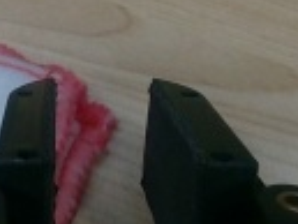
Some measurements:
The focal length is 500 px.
range to point (x=255, y=151): 14 cm
point-to-point distance point (x=77, y=8)–point (x=215, y=169): 9 cm
point (x=296, y=79) compared to point (x=215, y=169), nearer: point (x=215, y=169)
measured depth of point (x=47, y=132): 8 cm
depth to point (x=77, y=8): 15 cm
point (x=10, y=49) range from camera: 14 cm
